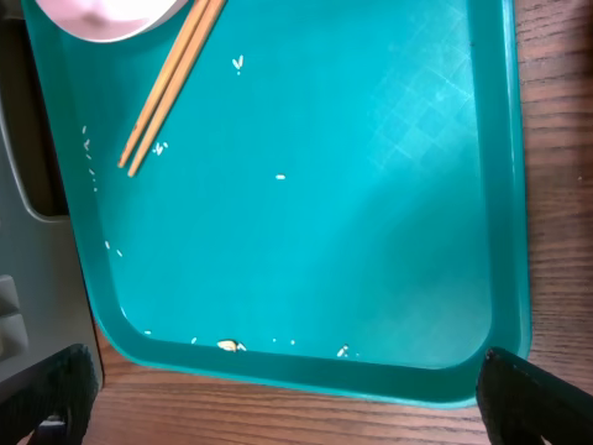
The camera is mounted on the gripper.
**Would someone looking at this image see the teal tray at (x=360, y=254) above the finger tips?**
yes

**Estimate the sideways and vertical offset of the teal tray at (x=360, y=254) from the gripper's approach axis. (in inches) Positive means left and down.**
-1.6, 1.5

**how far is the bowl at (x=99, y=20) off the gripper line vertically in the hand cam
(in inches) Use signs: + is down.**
-3.2

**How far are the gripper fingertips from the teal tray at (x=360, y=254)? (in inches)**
5.3

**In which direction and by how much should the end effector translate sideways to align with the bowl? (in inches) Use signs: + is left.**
4.8

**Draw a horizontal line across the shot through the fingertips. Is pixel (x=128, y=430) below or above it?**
below

